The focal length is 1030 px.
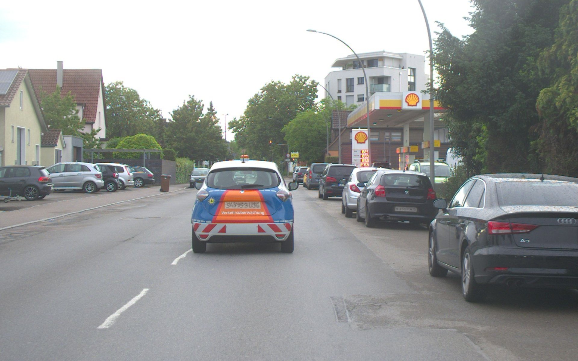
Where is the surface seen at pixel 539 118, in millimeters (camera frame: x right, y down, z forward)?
(5939, -1366, 24226)

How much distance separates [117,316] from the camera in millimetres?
10054

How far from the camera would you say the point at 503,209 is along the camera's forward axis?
10876 mm

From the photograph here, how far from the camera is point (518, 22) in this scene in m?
25.1

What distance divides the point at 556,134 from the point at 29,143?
132 feet

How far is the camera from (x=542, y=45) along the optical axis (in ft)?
77.4

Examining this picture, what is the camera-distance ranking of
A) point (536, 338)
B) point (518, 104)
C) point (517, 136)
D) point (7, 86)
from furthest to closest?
point (7, 86), point (517, 136), point (518, 104), point (536, 338)

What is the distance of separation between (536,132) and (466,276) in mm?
13605

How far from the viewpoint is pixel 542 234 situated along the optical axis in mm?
10449

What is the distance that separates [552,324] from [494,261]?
1073mm

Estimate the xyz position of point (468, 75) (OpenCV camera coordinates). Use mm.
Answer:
(4518, -2508, 25640)

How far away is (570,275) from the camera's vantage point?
1035 cm

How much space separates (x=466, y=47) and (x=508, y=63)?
190 cm

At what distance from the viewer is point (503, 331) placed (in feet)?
30.5

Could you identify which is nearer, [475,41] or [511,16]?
[511,16]

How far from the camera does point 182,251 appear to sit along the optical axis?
17.4 m

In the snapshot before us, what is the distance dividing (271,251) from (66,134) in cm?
5137

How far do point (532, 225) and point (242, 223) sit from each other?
262 inches

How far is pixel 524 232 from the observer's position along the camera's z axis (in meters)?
10.4

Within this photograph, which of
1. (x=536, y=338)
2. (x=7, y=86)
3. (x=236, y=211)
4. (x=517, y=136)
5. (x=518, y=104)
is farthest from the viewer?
(x=7, y=86)

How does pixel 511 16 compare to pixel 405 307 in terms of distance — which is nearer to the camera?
pixel 405 307

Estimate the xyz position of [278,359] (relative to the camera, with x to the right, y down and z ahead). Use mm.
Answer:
(-65, 1395, 7948)

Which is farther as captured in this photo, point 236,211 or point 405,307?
point 236,211
